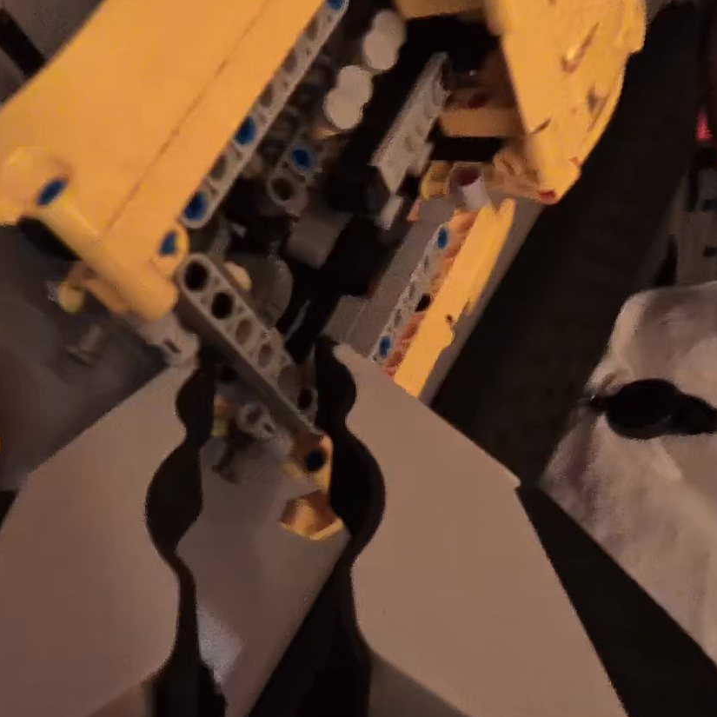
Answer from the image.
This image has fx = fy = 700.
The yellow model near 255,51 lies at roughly 11 cm from the camera.
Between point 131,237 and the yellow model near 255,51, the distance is 4 cm.
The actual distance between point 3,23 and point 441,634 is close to 11 cm.
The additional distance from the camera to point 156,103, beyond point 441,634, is 2 cm.
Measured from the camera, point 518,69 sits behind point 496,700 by 7 cm.
